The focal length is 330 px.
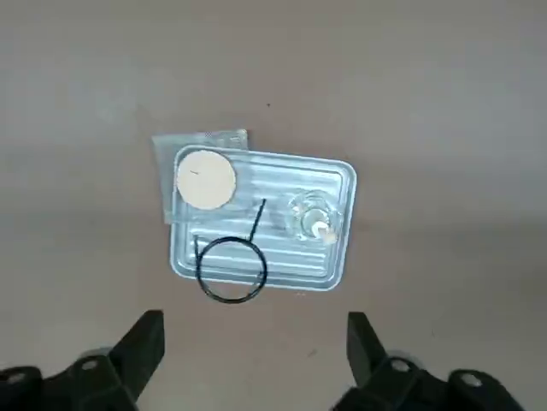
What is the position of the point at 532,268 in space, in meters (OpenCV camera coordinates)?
(0.405, 0.092, 0.518)

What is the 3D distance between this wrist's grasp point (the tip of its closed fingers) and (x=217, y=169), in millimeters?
335

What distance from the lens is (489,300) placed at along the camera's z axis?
52.9 cm

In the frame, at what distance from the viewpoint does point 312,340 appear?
21.31 inches

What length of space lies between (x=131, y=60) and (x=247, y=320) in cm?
41.7

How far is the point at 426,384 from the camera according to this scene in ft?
0.31

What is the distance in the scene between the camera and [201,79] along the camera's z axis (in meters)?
0.45

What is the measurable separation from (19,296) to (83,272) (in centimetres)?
11.4

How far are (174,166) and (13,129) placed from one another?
233mm

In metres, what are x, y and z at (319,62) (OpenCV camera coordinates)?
(0.060, -0.200, 0.448)

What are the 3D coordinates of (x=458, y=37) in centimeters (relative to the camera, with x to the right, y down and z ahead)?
(24.8, -23.3, 44.3)

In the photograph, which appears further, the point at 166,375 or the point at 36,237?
the point at 166,375

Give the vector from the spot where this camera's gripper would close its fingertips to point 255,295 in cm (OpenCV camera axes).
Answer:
(-2.3, 8.2, 36.0)

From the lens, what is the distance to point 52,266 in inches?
20.01

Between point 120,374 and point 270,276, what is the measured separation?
1.352 feet

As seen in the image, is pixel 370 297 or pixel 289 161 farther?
pixel 370 297

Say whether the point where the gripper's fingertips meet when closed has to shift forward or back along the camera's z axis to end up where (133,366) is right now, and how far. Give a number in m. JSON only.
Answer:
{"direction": "back", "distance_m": 0.043}

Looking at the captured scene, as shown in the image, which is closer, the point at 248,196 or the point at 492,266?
the point at 248,196

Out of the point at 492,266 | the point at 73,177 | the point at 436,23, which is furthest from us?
the point at 492,266

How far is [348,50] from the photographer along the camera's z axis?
44.5cm

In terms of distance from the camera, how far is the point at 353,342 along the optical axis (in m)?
0.13

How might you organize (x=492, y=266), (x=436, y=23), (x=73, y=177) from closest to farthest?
1. (x=436, y=23)
2. (x=73, y=177)
3. (x=492, y=266)

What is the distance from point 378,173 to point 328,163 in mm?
76

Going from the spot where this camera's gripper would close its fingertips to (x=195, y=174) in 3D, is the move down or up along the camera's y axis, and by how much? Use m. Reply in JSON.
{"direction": "up", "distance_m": 0.101}

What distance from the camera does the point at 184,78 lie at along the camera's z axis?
45.1 cm

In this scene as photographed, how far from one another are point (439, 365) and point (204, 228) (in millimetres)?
453

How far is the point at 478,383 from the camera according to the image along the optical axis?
0.289 feet
